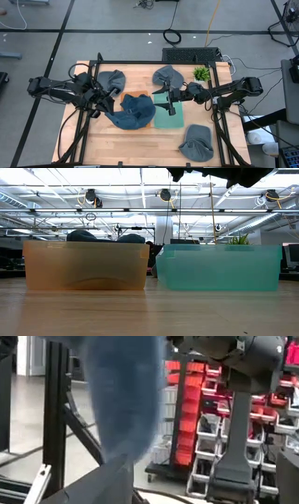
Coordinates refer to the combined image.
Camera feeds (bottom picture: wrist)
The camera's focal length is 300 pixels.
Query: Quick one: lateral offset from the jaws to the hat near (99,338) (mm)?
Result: 49 mm to the left or so.
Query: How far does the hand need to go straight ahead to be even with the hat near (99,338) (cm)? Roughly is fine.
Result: Something like 6 cm.
